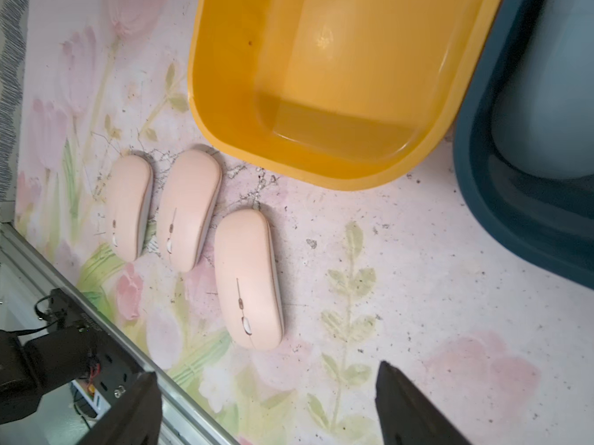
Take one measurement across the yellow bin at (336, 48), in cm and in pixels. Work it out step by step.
Actual size ≈ 16.0 cm
Edge pixels: (188, 73), (471, 73)
Size in the image = 471 - 188 = 283 px
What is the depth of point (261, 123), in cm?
24.1
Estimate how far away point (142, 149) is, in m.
0.330
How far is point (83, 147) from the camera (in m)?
0.390
